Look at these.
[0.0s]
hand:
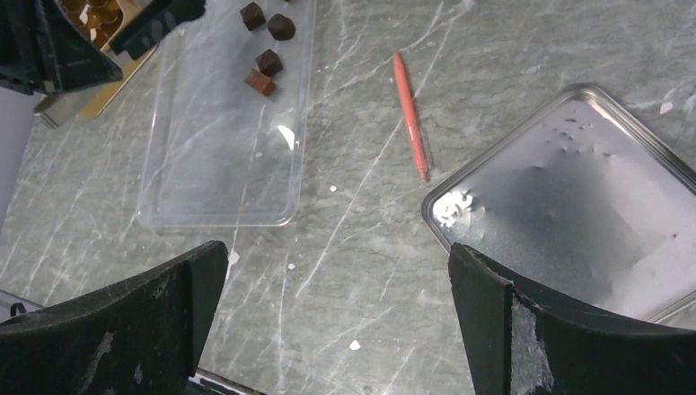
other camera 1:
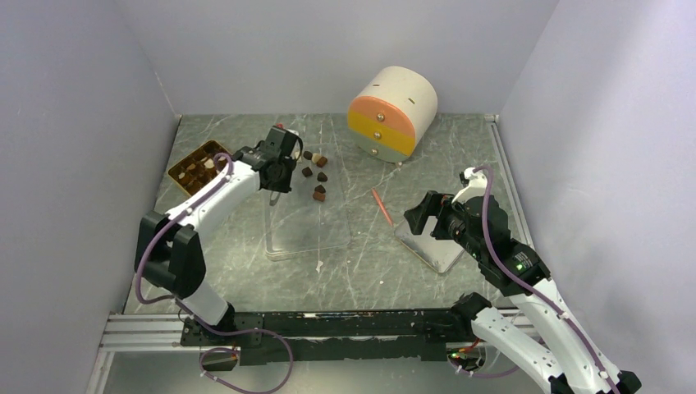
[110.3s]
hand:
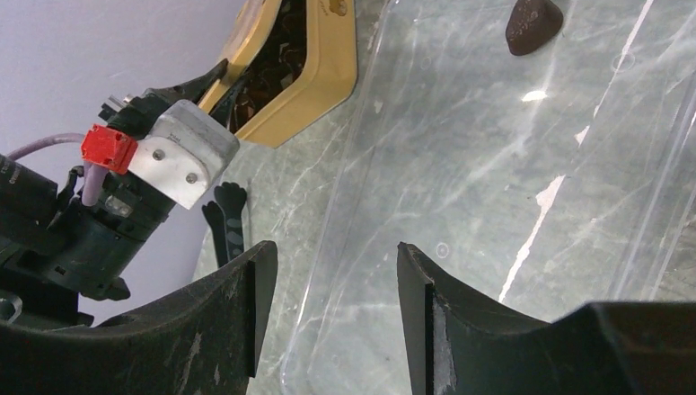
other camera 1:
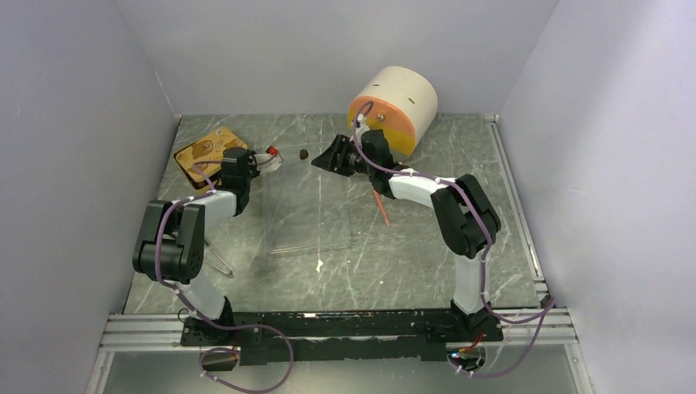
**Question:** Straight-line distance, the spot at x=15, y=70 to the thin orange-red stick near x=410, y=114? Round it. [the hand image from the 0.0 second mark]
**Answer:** Roughly 0.34 meters.

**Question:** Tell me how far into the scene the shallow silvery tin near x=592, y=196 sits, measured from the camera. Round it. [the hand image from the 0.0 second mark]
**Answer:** Roughly 0.32 meters.

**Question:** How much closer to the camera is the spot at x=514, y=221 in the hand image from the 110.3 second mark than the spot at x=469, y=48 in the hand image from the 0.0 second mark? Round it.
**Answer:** 0.15 meters.

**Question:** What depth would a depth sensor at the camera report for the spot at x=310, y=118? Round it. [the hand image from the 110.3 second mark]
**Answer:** Roughly 0.43 meters.

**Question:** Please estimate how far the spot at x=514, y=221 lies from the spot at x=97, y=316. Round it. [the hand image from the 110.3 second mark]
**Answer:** Roughly 0.70 meters.

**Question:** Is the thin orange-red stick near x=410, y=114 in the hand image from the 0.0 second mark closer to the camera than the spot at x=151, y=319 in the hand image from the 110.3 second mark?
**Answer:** Nope.

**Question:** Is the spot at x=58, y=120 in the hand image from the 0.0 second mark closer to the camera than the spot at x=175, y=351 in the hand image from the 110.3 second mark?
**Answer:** Nope.

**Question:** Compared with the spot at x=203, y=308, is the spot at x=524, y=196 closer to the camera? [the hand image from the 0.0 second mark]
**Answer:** Nope.

